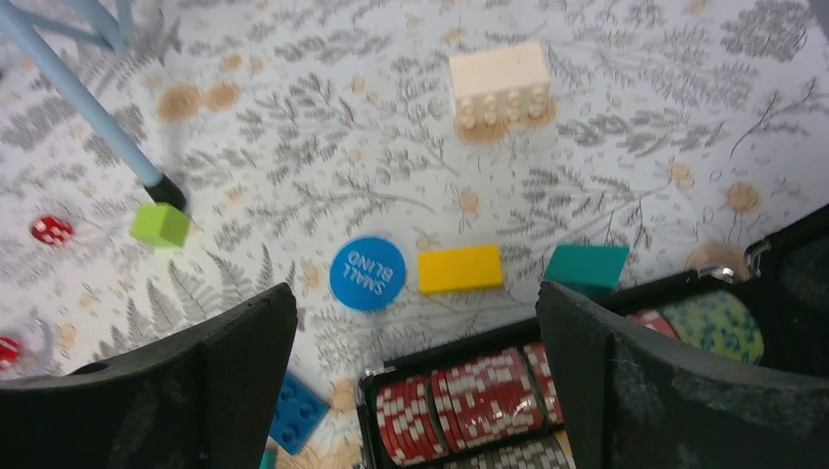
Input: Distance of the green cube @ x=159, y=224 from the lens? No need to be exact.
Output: 29 cm
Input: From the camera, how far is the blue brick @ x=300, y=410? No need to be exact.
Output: 24 cm
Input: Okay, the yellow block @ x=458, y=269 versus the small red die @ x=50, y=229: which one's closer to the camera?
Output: the yellow block
